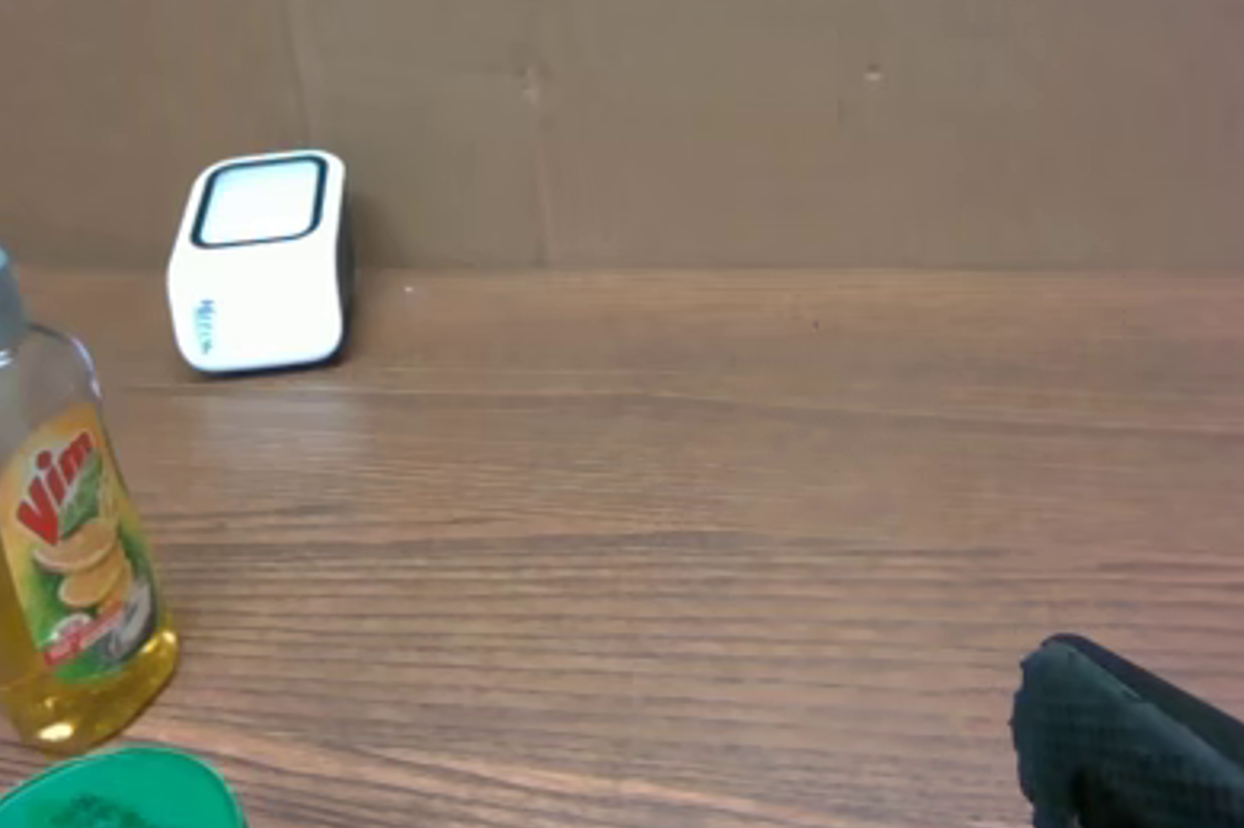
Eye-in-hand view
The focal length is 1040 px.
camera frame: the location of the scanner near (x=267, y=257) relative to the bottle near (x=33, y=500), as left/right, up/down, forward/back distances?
right 0.9 cm, up 8.2 cm and forward 24.3 cm
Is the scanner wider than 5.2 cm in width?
yes
